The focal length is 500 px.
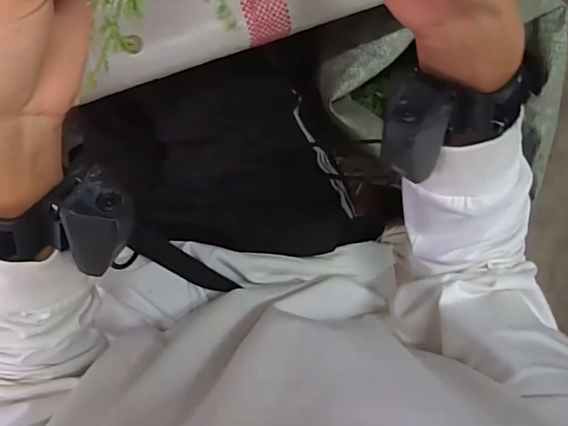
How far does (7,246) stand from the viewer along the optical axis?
0.723 feet

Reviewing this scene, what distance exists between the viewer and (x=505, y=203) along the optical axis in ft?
0.996

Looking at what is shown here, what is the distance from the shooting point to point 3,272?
0.781 ft

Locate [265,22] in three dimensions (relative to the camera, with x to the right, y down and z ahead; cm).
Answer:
(-0.9, -12.1, 30.4)

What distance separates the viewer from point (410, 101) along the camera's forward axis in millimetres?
221

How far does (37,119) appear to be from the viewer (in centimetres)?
18.9

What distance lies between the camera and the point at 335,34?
47.4cm

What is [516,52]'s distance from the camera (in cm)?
21.4

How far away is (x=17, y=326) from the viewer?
0.878 ft

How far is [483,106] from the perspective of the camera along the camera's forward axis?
0.237 metres
